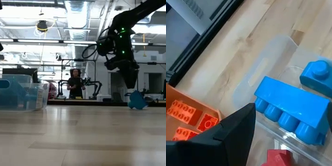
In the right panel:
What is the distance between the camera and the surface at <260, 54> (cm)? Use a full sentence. In this image, the depth of the surface at <260, 54> is roughly 34.7 centimeters.
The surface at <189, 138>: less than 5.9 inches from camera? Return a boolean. False
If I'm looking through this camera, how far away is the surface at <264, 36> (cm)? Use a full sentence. Measured from the camera, the surface at <264, 36> is 36.5 centimeters away.
